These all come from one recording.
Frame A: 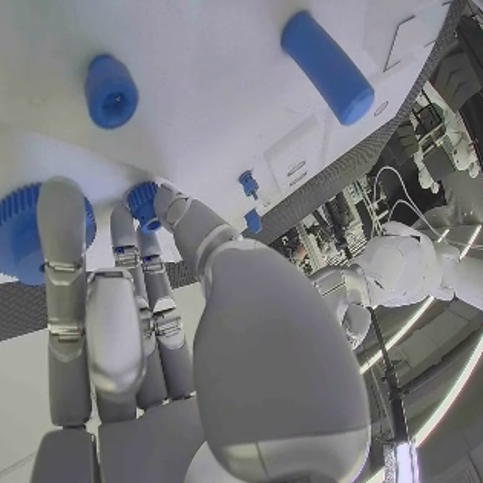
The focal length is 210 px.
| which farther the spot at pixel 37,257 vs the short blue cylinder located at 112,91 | the spot at pixel 37,257 |
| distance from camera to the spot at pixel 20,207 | 0.054 m |
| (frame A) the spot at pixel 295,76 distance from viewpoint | 0.106 m |
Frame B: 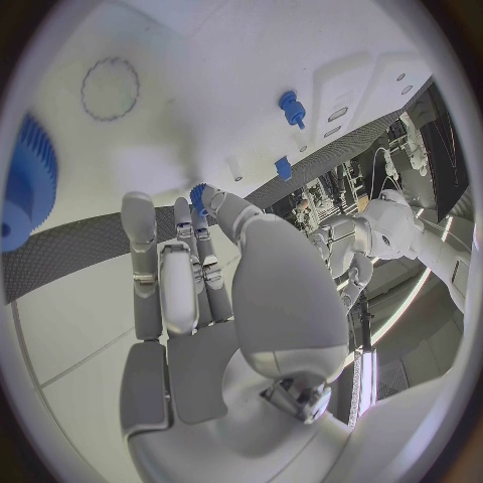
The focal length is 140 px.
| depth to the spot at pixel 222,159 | 0.115 m |
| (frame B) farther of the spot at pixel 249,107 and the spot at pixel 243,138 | the spot at pixel 243,138 |
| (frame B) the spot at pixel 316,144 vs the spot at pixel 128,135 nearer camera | the spot at pixel 128,135 |
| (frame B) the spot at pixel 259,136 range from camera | 0.104 m |
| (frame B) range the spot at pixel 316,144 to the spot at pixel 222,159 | 0.149 m |
